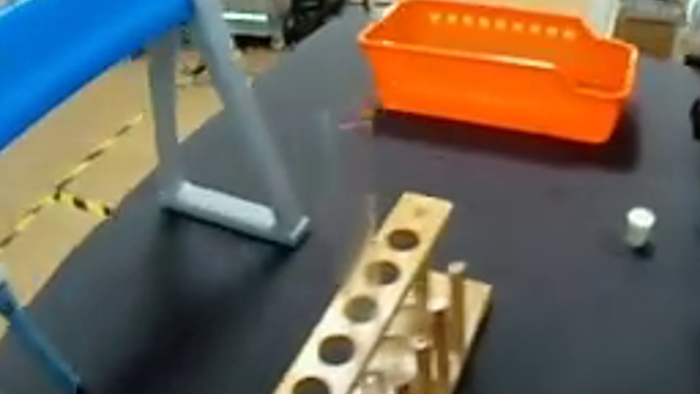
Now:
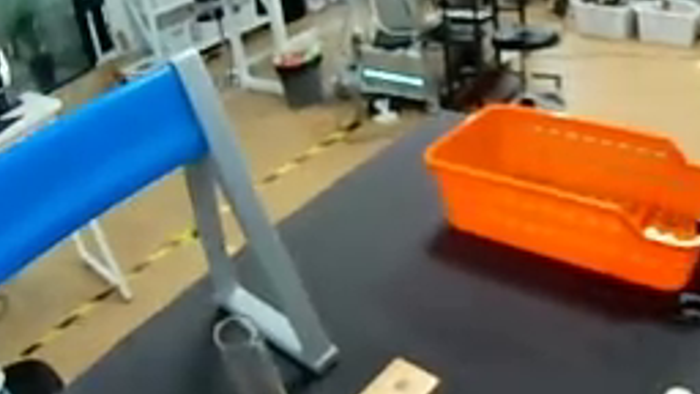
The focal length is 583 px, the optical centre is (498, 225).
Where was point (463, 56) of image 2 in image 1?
out of view
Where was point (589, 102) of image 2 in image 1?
hidden
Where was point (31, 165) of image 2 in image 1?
[25, 23]
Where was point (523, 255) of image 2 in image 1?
[457, 125]
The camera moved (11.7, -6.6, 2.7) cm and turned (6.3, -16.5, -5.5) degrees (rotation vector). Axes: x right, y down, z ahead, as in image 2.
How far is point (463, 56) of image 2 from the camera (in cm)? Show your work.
Match in image 1: out of view, so can't triangulate
Estimated depth ≈ 279.1 cm
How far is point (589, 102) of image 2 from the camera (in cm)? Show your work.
Match in image 1: hidden, so can't triangulate
Estimated depth ≈ 277.3 cm
